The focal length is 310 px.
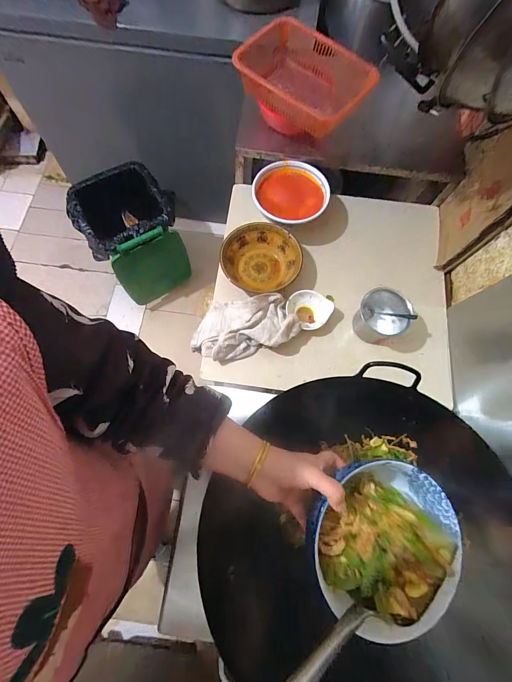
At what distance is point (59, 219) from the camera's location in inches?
58.16

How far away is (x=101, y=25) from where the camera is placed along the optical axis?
33.61 inches

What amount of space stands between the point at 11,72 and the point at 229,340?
45.66 inches

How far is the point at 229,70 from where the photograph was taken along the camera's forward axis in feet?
2.989

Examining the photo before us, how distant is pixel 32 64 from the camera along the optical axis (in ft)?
3.081

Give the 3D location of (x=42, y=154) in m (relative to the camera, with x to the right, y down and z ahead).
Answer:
(-1.002, -0.876, 1.431)

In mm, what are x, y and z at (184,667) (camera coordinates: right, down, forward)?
(-189, 853, 799)

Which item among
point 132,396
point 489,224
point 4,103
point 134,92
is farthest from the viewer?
point 4,103

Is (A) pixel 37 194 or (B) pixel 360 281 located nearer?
(B) pixel 360 281

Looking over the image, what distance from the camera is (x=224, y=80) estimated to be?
0.942 meters

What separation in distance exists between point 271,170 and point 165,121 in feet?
1.949

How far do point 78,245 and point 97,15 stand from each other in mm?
899

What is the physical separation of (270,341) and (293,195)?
0.398m

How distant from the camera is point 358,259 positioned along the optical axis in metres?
0.878

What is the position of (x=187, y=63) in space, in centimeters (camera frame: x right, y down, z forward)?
(-20.7, -83.2, 94.6)

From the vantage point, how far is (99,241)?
110.4cm

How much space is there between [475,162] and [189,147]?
0.959m

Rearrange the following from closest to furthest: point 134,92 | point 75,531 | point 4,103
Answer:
1. point 75,531
2. point 134,92
3. point 4,103

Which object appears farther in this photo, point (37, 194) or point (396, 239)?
point (37, 194)

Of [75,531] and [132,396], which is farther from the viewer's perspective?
[132,396]

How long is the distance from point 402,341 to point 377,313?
3.78 inches

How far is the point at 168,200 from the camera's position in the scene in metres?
1.189

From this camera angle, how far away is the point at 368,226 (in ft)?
2.873
